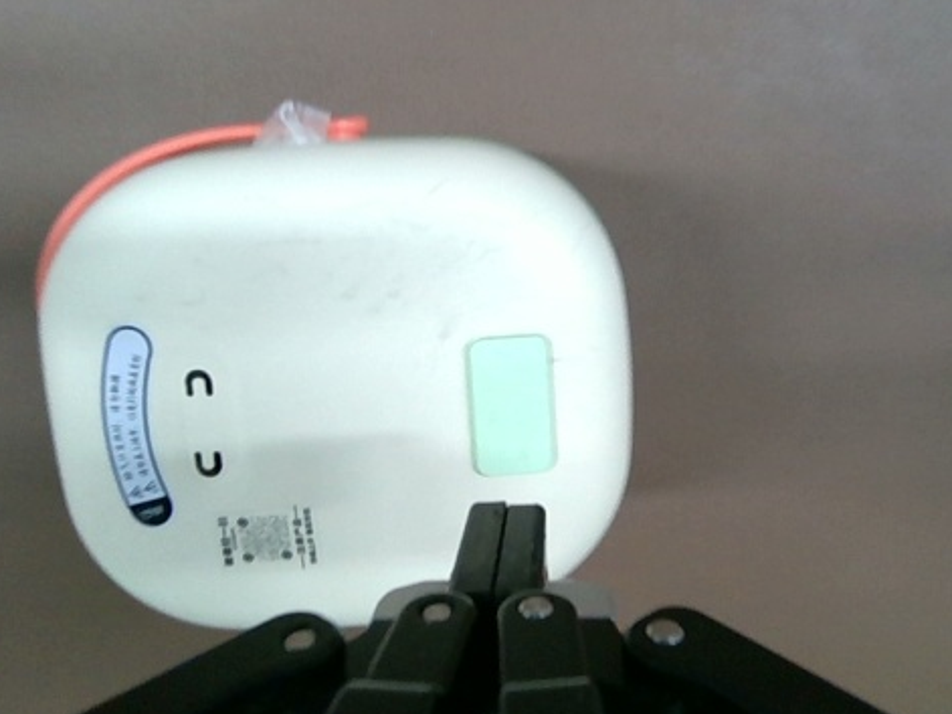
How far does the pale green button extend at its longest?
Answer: ~4.1 cm
